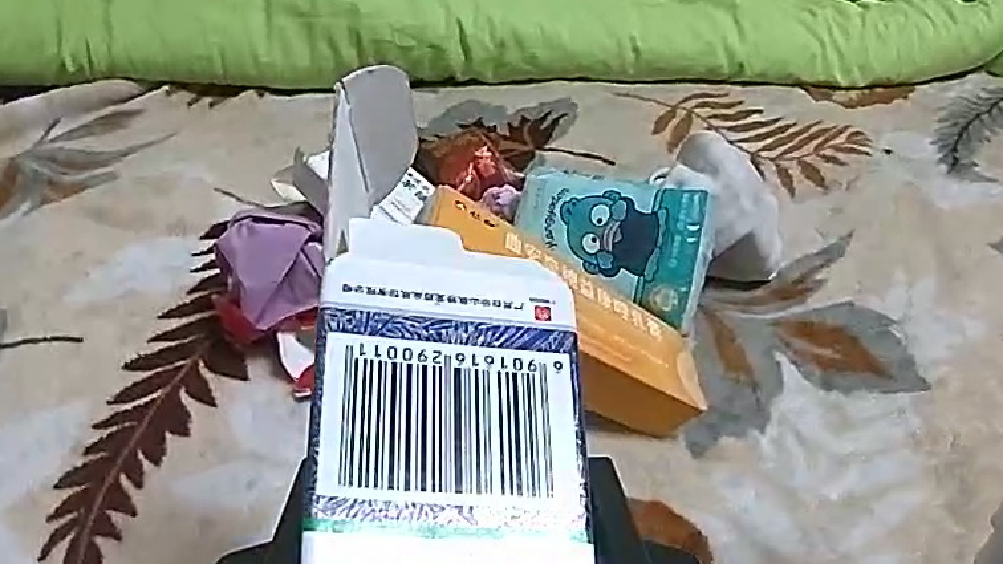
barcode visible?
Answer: yes
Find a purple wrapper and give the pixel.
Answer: [272, 258]
